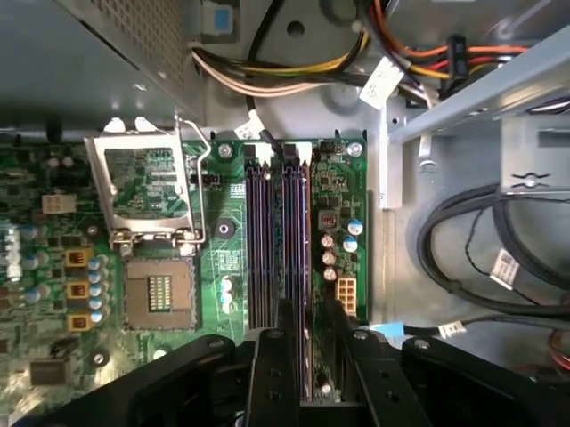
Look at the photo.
> Is the gap between the camera and the surface at column 165, row 63 smaller than 8cm? Yes or no?
no
> what is distance of the surface at column 182, row 282 to the camera
Give it in cm.
19.8
> Is there a thin dark ram stick in view? Yes or no?
yes
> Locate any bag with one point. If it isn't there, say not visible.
not visible
> Point to the green motherboard, then give the depth in cm. If it isn't there, say not visible.
column 223, row 231, 19.9cm
